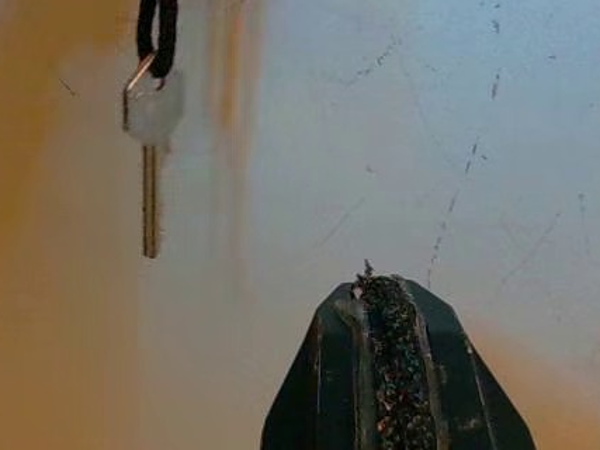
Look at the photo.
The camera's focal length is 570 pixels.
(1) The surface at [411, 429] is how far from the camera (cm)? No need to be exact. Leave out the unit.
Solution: 7
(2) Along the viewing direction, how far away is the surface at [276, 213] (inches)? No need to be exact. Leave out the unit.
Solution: 5
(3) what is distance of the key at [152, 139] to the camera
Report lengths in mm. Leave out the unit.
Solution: 143
